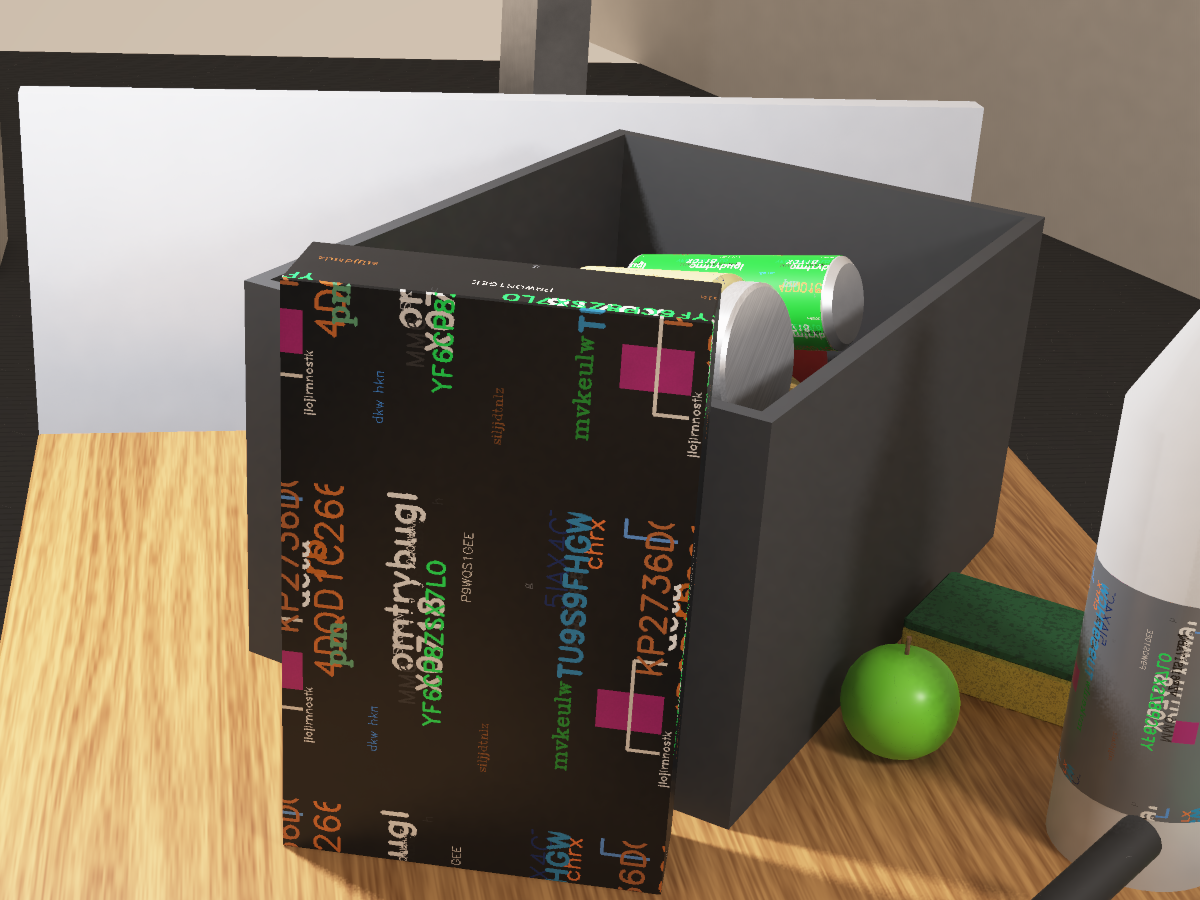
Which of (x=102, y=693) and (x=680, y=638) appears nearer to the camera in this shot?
(x=680, y=638)

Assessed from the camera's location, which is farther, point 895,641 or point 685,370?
point 895,641

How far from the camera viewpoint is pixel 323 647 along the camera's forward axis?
2.888ft

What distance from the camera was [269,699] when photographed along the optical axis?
1.046m

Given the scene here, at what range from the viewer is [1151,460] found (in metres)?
0.866

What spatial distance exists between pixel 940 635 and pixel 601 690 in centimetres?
29.0

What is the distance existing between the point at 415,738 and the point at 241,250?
24.68 inches

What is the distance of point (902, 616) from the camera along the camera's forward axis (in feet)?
3.745

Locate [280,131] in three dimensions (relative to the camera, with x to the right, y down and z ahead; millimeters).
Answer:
(-229, -229, 1395)

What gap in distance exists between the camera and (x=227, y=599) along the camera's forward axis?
1143 mm

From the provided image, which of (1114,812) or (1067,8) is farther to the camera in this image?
(1067,8)

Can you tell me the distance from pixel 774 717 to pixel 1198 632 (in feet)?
0.708

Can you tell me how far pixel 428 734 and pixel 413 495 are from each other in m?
0.121

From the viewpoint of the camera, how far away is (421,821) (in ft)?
2.990

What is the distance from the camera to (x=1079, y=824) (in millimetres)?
946

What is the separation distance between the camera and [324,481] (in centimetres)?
84.6

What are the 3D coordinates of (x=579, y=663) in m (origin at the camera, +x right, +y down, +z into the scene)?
(-0.009, 0.095, 0.866)
